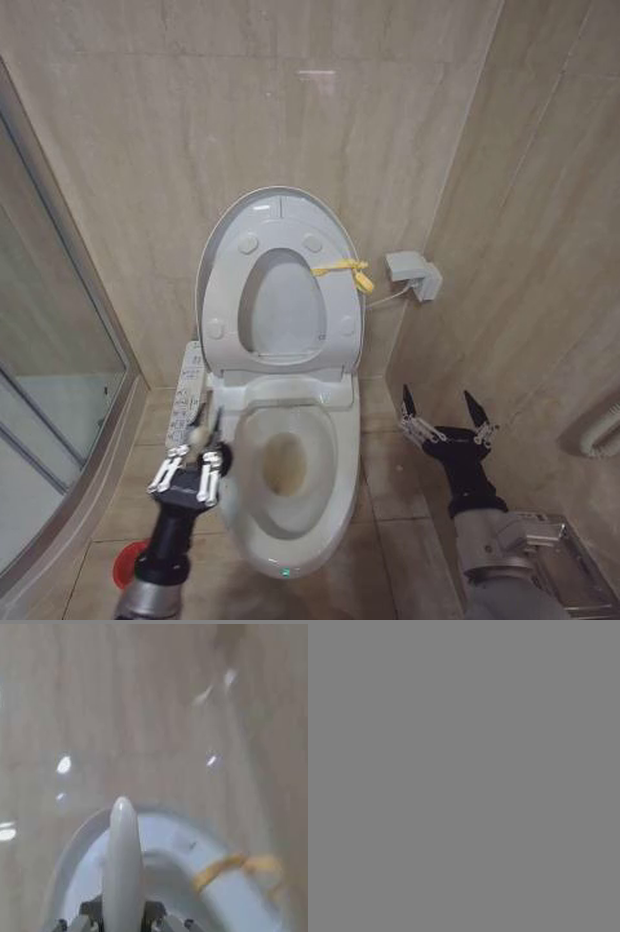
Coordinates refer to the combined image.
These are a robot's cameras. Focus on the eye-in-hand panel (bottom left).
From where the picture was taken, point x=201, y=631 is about one hundred twenty-seven centimetres away.
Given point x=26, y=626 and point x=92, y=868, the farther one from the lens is point x=26, y=626.
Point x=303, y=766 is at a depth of ninety-one centimetres.
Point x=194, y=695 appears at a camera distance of one hundred fourteen centimetres.
